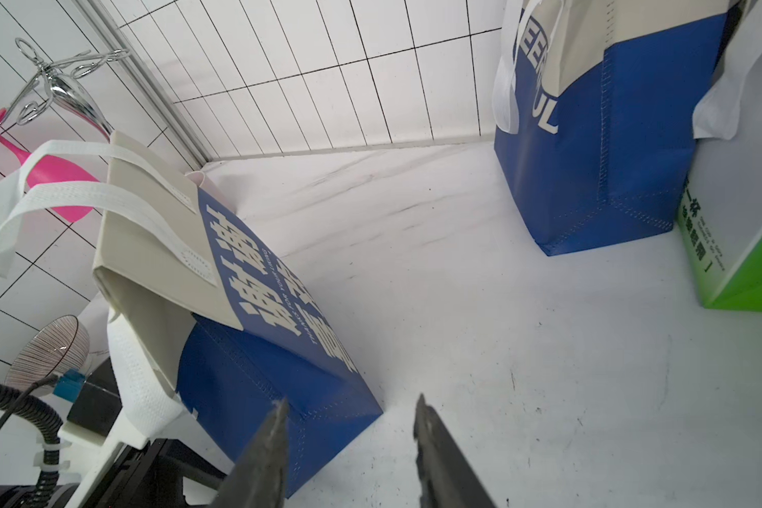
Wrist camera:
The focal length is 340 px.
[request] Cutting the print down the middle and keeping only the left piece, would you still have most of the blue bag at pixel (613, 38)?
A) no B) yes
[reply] A
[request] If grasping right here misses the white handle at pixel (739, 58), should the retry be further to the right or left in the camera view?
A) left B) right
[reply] B
